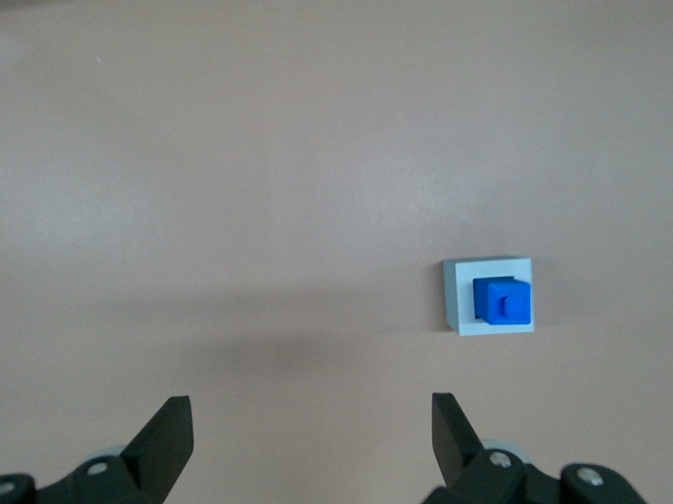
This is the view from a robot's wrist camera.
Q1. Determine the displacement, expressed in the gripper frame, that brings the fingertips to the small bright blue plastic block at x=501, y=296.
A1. Right 18.0 centimeters, then down 3.0 centimeters, then forward 27.8 centimeters.

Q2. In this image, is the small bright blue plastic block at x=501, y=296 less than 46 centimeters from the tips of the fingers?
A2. Yep.

